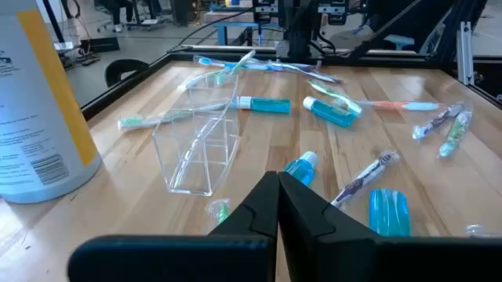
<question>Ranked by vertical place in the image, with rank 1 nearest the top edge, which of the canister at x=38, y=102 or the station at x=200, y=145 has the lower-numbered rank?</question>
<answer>the canister</answer>
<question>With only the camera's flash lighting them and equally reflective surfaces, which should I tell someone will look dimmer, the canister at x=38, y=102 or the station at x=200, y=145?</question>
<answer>the station</answer>
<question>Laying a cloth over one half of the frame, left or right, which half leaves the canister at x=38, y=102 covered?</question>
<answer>left</answer>
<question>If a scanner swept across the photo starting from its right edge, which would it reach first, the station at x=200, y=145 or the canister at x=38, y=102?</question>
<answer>the station</answer>
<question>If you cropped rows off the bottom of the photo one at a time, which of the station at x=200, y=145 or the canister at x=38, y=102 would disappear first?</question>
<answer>the station</answer>
